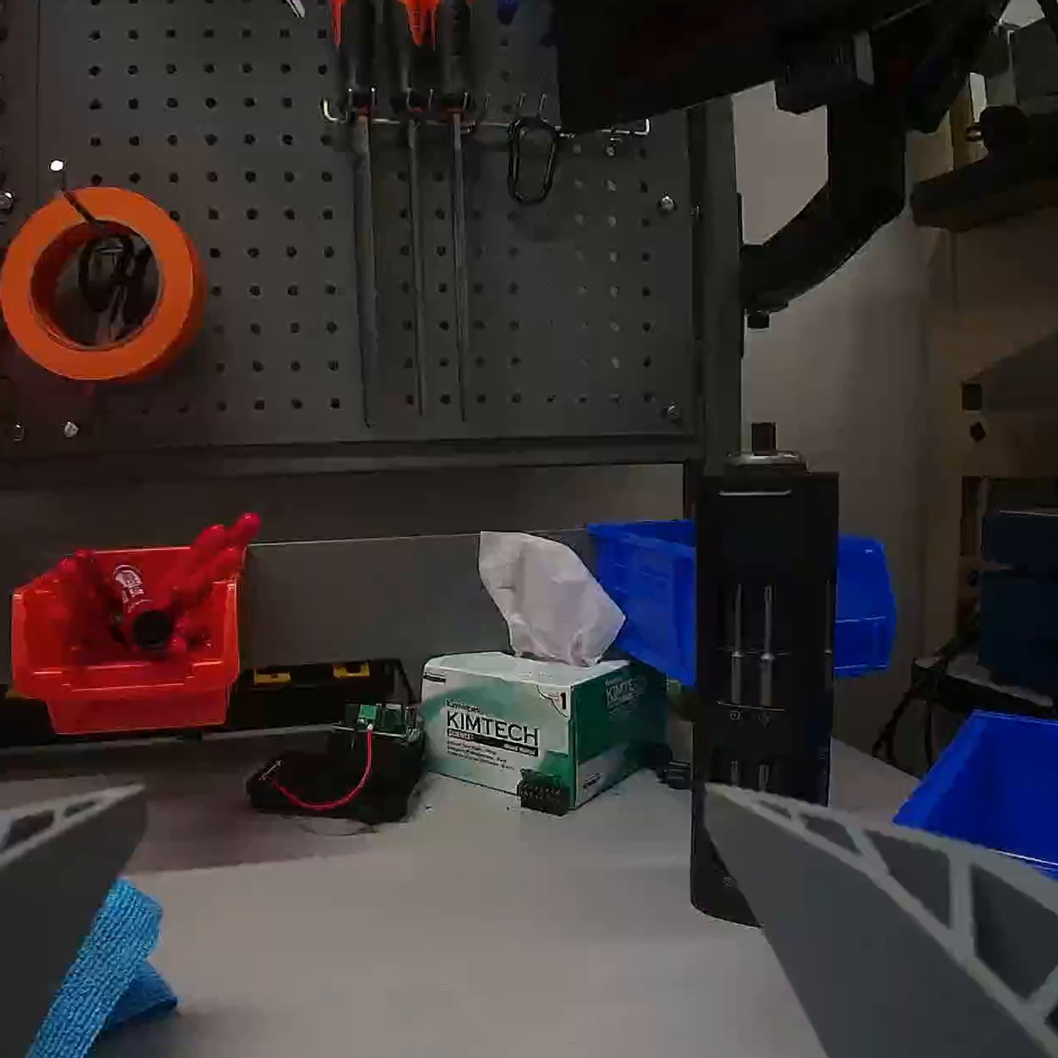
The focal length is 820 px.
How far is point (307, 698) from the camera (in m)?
0.605
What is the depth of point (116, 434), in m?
0.536
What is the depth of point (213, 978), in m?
0.326
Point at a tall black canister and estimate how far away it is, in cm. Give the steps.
Position in the image: (762, 681)
Opposite edges: (693, 689), (833, 692)
Size in the image = √((833 - 693)² + (692 - 689)²) = 140 px
Real size ≈ 5.7 cm
Distance = focal length × real size / size in the image = 820 × 5.7 / 140 = 33.4 cm
